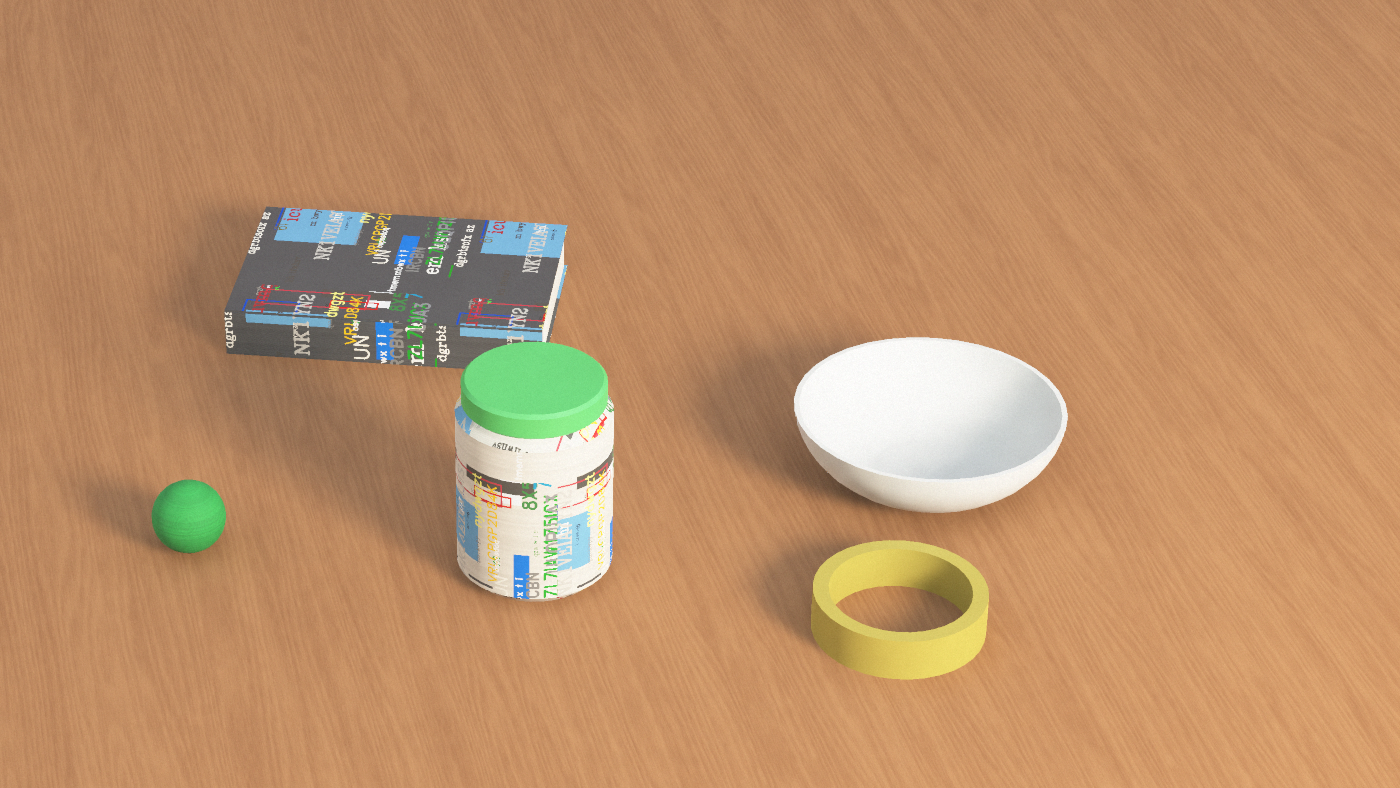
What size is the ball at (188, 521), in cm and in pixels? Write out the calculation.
Real size ≈ 3.9 cm
Edges: (188, 479), (188, 552)
Apparent size = 552 − 479 = 73 px
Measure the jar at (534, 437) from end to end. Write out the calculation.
Real size ≈ 13.7 cm
Edges: (534, 342), (534, 601)
Apparent size = 601 − 342 = 259 px
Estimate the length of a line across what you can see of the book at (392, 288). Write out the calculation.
Real size ≈ 19.4 cm
Edges: (237, 279), (559, 299)
Apparent size = √((559 − 237)² + (299 − 279)²) = 323 px
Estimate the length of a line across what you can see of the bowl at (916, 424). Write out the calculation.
Real size ≈ 15.0 cm
Edges: (796, 419), (1064, 431)
Apparent size = √((1064 − 796)² + (431 − 419)²) = 268 px
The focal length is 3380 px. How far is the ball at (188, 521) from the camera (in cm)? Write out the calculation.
Depth = focal length × real size / apparent size = 3380 × 3.9 / 73 = 180.6 cm
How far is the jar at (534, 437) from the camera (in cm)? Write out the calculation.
Depth = focal length × real size / apparent size = 3380 × 13.7 / 259 = 178.8 cm
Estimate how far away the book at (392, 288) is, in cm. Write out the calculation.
Depth = focal length × real size / apparent size = 3380 × 19.4 / 323 = 203.0 cm
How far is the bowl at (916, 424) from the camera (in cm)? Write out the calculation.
Depth = focal length × real size / apparent size = 3380 × 15.0 / 268 = 189.2 cm
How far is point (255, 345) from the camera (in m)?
2.005
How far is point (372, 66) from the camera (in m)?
2.339
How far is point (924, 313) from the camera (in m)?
2.070
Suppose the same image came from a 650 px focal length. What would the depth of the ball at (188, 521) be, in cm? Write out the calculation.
Depth = focal length × real size / apparent size = 650 × 3.9 / 73 = 34.7 cm
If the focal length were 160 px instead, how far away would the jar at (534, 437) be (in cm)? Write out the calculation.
Depth = focal length × real size / apparent size = 160 × 13.7 / 259 = 8.5 cm
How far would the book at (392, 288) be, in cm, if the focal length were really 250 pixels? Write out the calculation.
Depth = focal length × real size / apparent size = 250 × 19.4 / 323 = 15.0 cm
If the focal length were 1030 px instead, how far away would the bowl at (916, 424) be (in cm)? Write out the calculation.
Depth = focal length × real size / apparent size = 1030 × 15.0 / 268 = 57.6 cm
